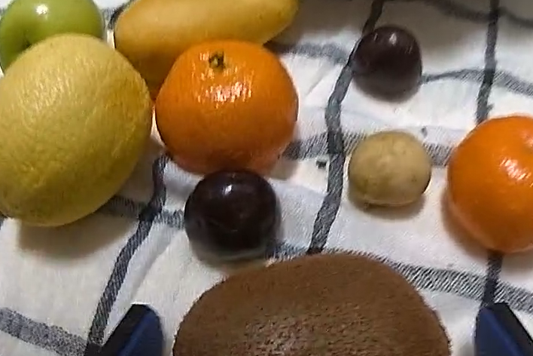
Would the claim 'the orange located at [226, 105] sits to the left of the small tan fruit located at [391, 170] from the camera's view' be a mistake? Answer: no
In a left-right flipped copy of this picture, which side would the small tan fruit located at [391, 170] be on relative to the mango, right or left? Answer: left
If this photo were flipped upside down, would the mango appear above the small tan fruit located at [391, 170]? Answer: no
With y measured upward from the image's bottom edge, is the y of the mango greater than the y of the small tan fruit located at [391, 170]? Answer: yes
Which way, left or right, would the orange located at [226, 105] travel in the picture if someone kicked it straight at the green apple? Answer: left
Viewed from the camera, which direction does the mango move if it trades places with the green apple: left or right? Answer: left
